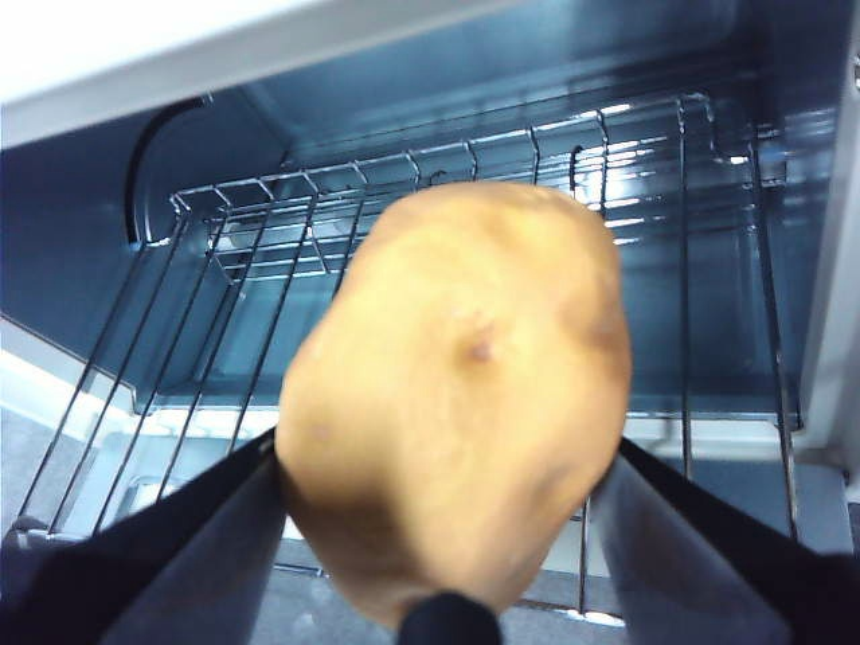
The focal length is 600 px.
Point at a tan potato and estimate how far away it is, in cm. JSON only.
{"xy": [454, 393], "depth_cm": 8.9}
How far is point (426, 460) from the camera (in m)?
0.088
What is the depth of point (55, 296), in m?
0.245
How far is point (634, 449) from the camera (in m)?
0.116
